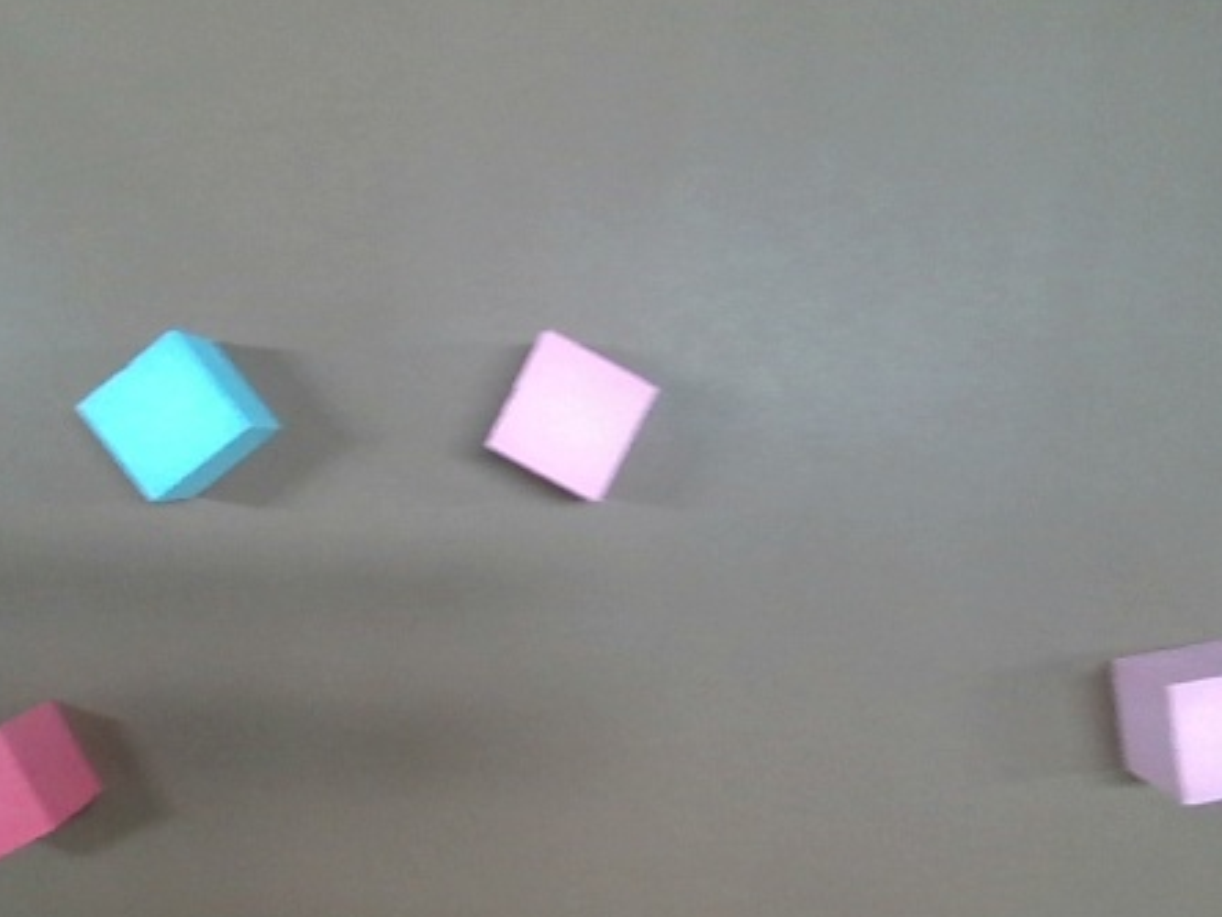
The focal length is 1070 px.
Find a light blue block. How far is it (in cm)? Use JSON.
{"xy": [177, 417], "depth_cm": 50.5}
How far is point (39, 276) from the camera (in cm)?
55.9
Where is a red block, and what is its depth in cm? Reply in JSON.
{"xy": [12, 783], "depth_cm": 53.0}
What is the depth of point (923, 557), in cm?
56.1
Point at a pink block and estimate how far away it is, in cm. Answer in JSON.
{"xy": [1212, 733], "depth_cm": 50.8}
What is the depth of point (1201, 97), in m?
0.52
